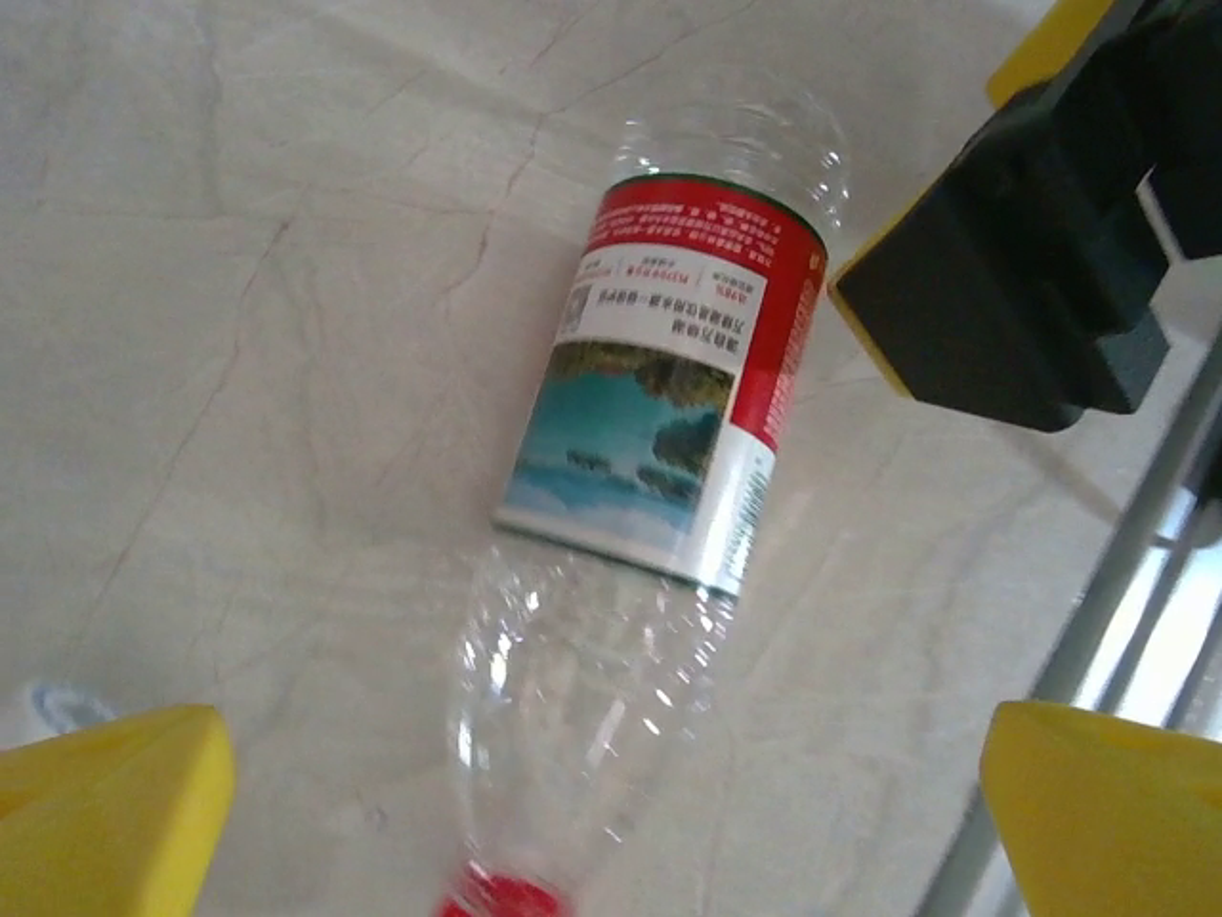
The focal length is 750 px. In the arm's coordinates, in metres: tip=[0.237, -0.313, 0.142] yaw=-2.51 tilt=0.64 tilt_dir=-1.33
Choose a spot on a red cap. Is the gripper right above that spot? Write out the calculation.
Red cap: pixel (506, 889)
Where the gripper would land: (484, 642)
Offset right in the image ~ 0.006 m
Offset up in the image ~ -0.064 m
Image right, in the arm's axes = (cos(yaw), sin(yaw)) = (cos(-2.51), sin(-2.51)) = (-0.807, -0.590)
Image up, in the arm's axes = (-sin(yaw), cos(yaw)) = (0.590, -0.807)
Move = offset right * image right + offset up * image up = 0.006 * (-0.807, -0.590) + (-0.064) * (0.590, -0.807) = (-0.043, 0.048) m
Goal = tip + move = (0.237, -0.313) + (-0.043, 0.048) = (0.194, -0.265) m
Length of the move = sqrt((-0.043)**2 + 0.048**2) = 0.064 m
Lined up (within 0.02 m)? 0.064 >= 0.02, so no
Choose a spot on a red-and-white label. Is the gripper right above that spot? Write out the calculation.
Red-and-white label: pixel (646, 453)
Where the gripper would land: (484, 642)
Offset right in the image ~ 0.027 m
Offset up in the image ~ 0.045 m
Image right, in the arm's axes = (cos(yaw), sin(yaw)) = (cos(-2.51), sin(-2.51)) = (-0.807, -0.590)
Image up, in the arm's axes = (-sin(yaw), cos(yaw)) = (0.590, -0.807)
Move = offset right * image right + offset up * image up = 0.027 * (-0.807, -0.590) + 0.045 * (0.590, -0.807) = (0.005, -0.052) m
Goal = tip + move = (0.237, -0.313) + (0.005, -0.052) = (0.242, -0.365) m
Length of the move = sqrt(0.005**2 + (-0.052)**2) = 0.052 m
Lined up (within 0.02 m)? 0.052 >= 0.02, so no
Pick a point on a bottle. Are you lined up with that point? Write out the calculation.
Bottle: pixel (587, 648)
Where the gripper would land: (484, 642)
Offset right in the image ~ 0.029 m
Offset up in the image ~ -0.003 m
Image right, in the arm's axes = (cos(yaw), sin(yaw)) = (cos(-2.51), sin(-2.51)) = (-0.807, -0.590)
Image up, in the arm's axes = (-sin(yaw), cos(yaw)) = (0.590, -0.807)
Move = offset right * image right + offset up * image up = 0.029 * (-0.807, -0.590) + (-0.003) * (0.590, -0.807) = (-0.025, -0.015) m
Goal = tip + move = (0.237, -0.313) + (-0.025, -0.015) = (0.212, -0.328) m
Length of the move = sqrt((-0.025)**2 + (-0.015)**2) = 0.029 m
Lined up (within 0.02 m)? 0.029 >= 0.02, so no
